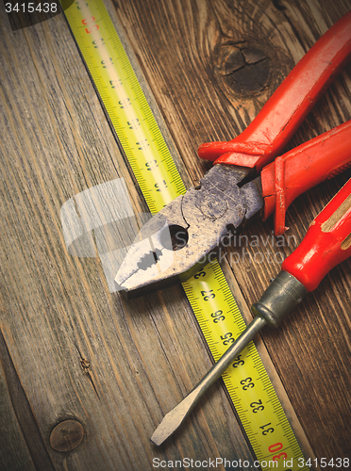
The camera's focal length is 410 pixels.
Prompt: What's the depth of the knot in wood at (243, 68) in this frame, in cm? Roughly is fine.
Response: 19

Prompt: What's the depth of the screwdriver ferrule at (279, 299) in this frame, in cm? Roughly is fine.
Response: 16

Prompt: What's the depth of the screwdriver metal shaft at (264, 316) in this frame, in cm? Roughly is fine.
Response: 16

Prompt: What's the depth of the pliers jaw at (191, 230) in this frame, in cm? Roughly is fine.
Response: 16

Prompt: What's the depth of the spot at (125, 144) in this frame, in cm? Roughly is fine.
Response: 19

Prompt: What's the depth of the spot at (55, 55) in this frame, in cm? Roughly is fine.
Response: 19

